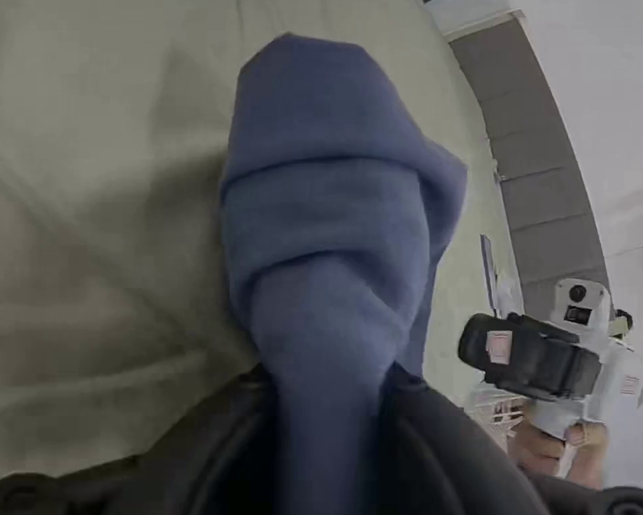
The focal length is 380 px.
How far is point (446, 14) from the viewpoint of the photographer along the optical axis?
118.7cm

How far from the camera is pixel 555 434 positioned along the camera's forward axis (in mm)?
255

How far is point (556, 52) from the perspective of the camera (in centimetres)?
137.5

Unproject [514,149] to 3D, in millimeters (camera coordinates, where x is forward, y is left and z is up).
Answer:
(1066, -614, 329)

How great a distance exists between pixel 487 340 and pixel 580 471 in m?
0.208

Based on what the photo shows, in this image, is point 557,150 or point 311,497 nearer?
point 311,497

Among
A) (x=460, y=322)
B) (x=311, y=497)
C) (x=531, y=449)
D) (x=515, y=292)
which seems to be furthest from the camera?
(x=515, y=292)

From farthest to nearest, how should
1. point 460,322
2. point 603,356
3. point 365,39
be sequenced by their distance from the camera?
point 460,322
point 365,39
point 603,356

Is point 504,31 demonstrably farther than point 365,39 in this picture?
Yes

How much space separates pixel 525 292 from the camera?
3.289 feet

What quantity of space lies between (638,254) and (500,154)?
5.130 meters

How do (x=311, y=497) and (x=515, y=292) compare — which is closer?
(x=311, y=497)

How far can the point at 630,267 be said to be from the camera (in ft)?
14.089

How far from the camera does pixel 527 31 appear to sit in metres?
1.098

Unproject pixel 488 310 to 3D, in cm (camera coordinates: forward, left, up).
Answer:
(72.4, -33.9, -11.5)

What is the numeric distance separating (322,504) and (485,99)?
1.330 meters

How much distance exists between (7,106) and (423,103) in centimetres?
55.2

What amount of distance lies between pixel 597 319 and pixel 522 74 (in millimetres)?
1180

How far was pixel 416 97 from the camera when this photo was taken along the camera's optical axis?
0.494 metres

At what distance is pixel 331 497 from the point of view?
0.265ft

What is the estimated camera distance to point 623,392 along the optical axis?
9.10 inches

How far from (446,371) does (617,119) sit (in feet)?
8.749

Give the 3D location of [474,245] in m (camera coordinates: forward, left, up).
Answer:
(0.686, -0.292, 0.018)
